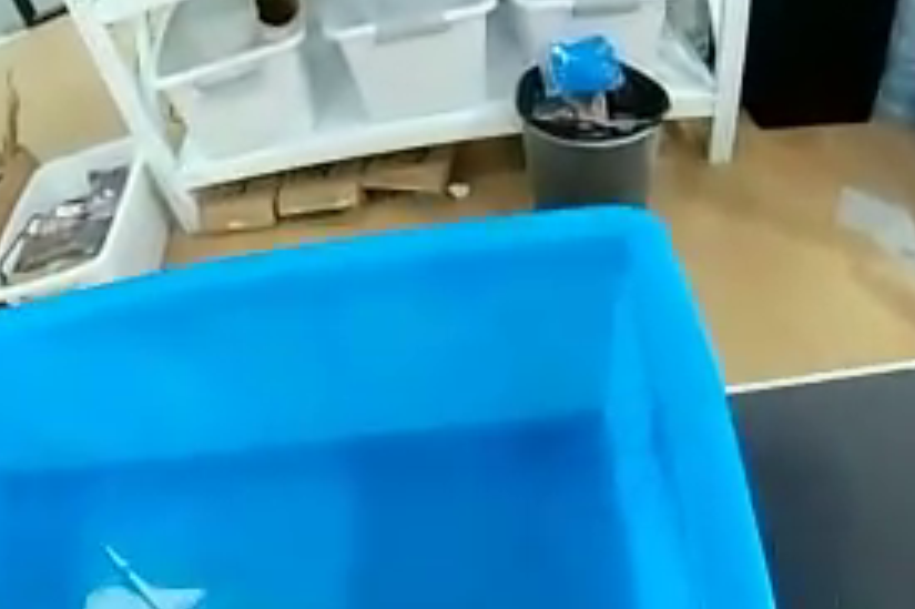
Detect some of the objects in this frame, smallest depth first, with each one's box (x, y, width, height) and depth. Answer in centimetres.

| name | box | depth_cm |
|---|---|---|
| black trash can | [516, 67, 153, 143] | 105.3 |
| white metal shelf | [180, 27, 535, 166] | 125.8 |

